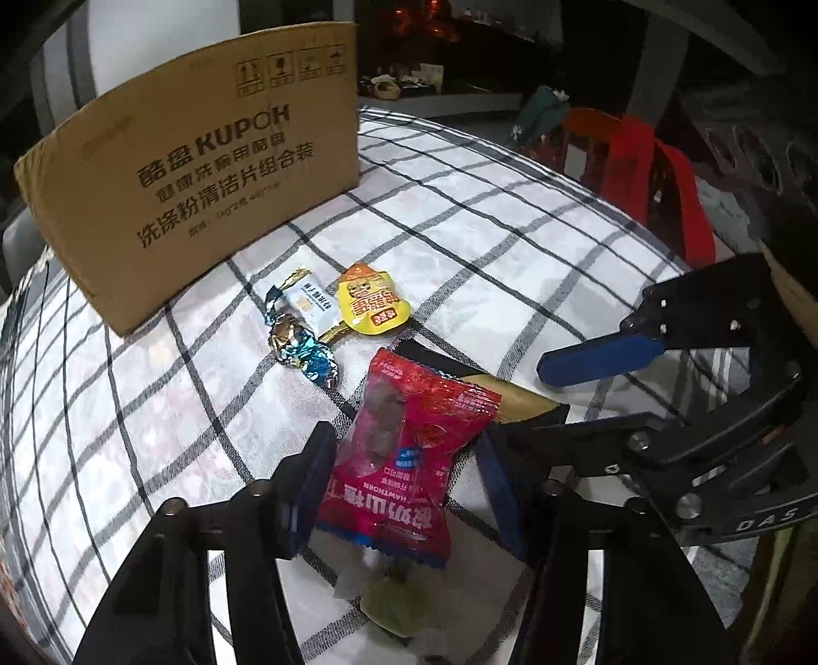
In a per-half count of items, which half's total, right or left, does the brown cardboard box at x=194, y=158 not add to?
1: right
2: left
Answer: 1
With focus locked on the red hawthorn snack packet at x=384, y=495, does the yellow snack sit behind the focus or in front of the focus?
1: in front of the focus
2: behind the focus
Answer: 2
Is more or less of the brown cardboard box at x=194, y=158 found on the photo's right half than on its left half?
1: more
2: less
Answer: 2
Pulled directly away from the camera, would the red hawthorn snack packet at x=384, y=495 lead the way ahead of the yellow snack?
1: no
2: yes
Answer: 1
